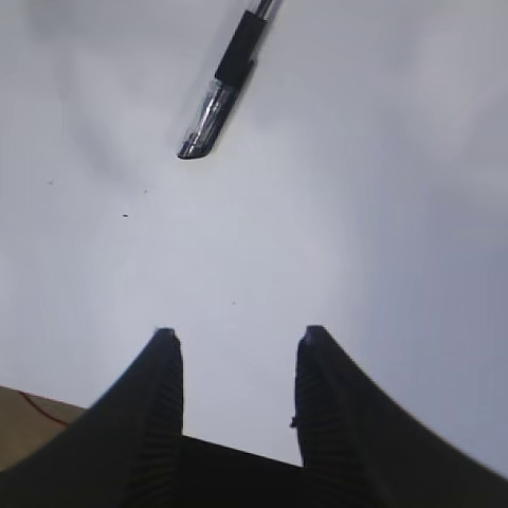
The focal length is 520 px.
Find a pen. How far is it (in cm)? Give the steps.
Location: (236, 64)
Opposite edges: (214, 73), (242, 86)
Size in the image = √((242 - 214)² + (86 - 73)²) = 31 px
Actual size ≈ 1.3 cm
Distance from the camera = focal length · actual size / size in the image = 520 · 1.3 / 31 = 21.8 cm
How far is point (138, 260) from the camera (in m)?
0.264
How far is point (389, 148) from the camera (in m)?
0.223
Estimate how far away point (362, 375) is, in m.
0.094
